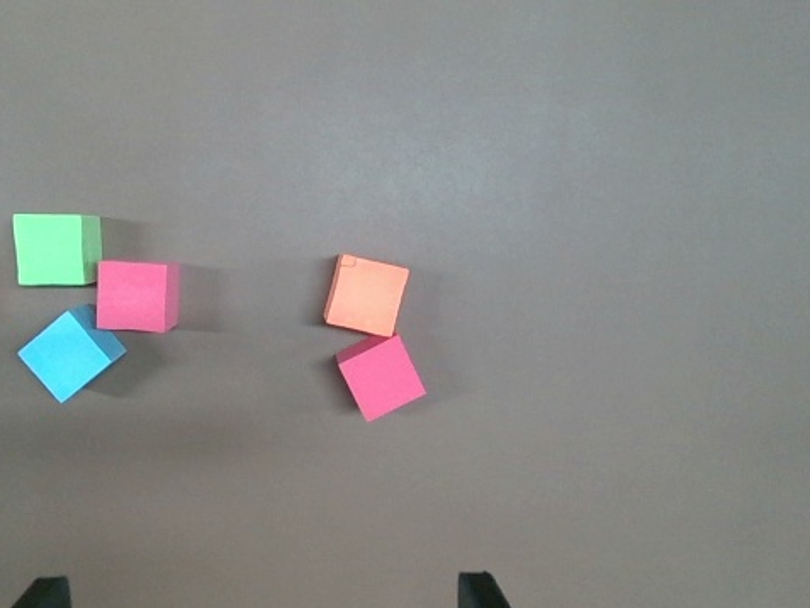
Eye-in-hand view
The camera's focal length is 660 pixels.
(1) Moving sideways at a steady speed, the green block at (58,248) would exit the picture slowest by heading which way, left or right?
Solution: right
(2) Suppose the pink block at (379,372) is pushed on its left side, camera view. Does it slide toward the green block at (58,248)?
Solution: no
(3) If crop_x is updated from the light blue block at (70,352)'s center x to the pink block at (379,372)'s center x, does the crop move toward the left or right?
Solution: right
(4) After mirroring the image top-to-bottom, which would appear higher, the pink block at (379,372) or the green block at (58,248)?
Solution: the pink block
(5) If a horizontal line swept up the image from its bottom edge, which would it touch first, the light blue block at (70,352) or the green block at (58,248)?
Solution: the light blue block
